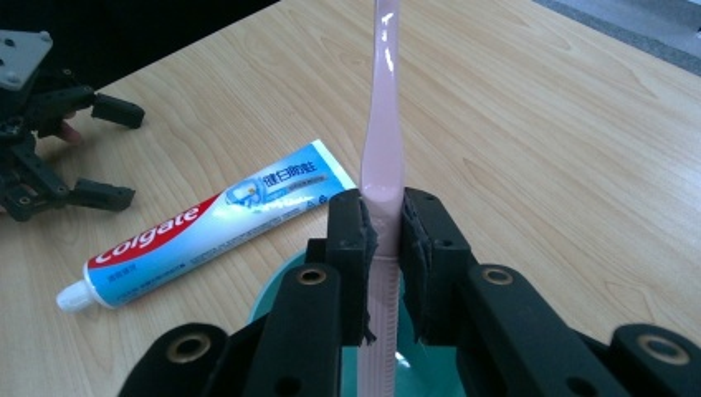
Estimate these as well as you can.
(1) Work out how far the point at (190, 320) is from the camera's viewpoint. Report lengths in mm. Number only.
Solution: 243
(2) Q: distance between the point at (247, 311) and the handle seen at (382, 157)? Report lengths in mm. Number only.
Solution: 188
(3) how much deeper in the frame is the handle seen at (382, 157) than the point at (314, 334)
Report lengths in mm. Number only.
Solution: 39
